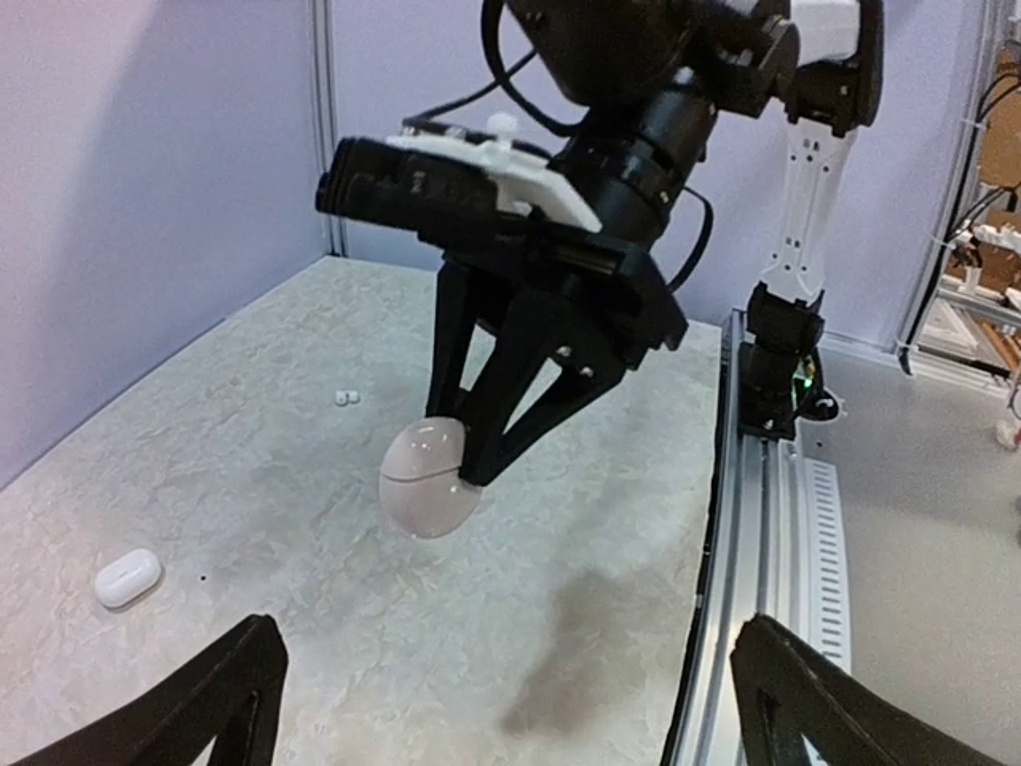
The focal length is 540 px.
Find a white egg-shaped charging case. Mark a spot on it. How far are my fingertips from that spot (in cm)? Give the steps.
Where the fingertips would meet: at (508, 656), depth ≈ 9.3 cm
White egg-shaped charging case: at (428, 477), depth ≈ 19.9 cm
Ahead = object depth - fingertip depth = 19.9 - 9.3 = 10.6 cm
Right of the fingertips ≈ -3.0 cm
Down from the fingertips ≈ -1.4 cm
Straight-line distance = √(ahead² + right² + down²) = √(10.6² + (-3.0)² + (-1.4)²) = 11.1 cm
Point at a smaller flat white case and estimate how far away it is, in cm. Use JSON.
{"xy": [126, 578], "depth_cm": 35.2}
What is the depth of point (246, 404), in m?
0.584
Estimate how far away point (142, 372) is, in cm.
64.2
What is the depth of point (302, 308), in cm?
78.1
